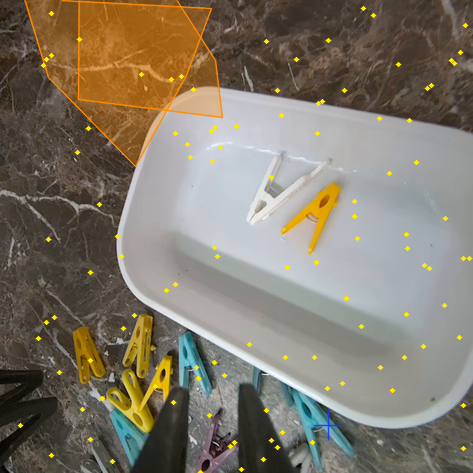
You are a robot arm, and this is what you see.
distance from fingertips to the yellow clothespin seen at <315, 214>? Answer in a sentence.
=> The separation between the fingertips and the yellow clothespin seen at <315, 214> measures 0.168 m.
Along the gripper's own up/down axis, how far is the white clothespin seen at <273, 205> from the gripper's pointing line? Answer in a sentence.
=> Aligning the fingers with the white clothespin seen at <273, 205>, as seen in the wrist camera, takes a vertical move of 0.011 m up.
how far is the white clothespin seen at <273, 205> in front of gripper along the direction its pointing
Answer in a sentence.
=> Along the gripper's pointing direction, the white clothespin seen at <273, 205> lies ahead of the fingertips by 0.159 m.
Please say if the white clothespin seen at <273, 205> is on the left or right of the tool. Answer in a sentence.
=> Relative to the gripper, the white clothespin seen at <273, 205> is on the right.
